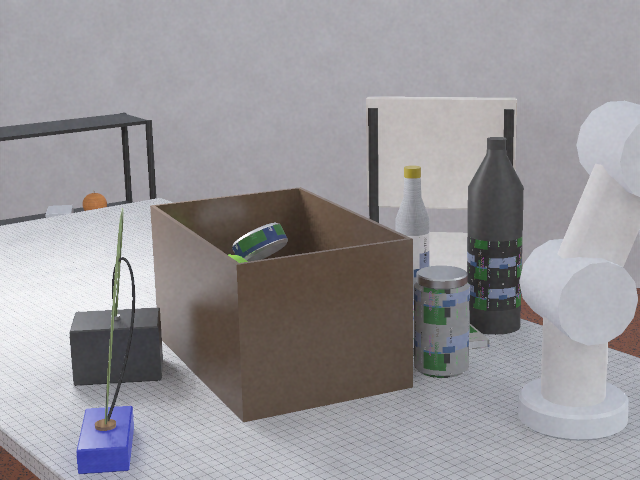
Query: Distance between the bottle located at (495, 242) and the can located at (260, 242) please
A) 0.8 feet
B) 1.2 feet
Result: B)
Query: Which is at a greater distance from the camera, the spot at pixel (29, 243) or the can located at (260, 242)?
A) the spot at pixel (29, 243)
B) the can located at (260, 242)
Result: A)
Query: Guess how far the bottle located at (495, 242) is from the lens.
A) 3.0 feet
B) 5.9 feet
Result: B)
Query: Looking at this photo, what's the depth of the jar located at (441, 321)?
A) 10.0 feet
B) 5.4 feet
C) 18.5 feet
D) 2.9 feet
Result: B)
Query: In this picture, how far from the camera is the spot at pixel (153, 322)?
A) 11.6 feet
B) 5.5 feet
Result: B)
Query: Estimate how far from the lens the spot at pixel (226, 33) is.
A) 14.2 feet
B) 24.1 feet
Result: A)
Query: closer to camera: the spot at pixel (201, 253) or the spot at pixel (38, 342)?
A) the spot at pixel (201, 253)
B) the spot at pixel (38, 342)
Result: A)
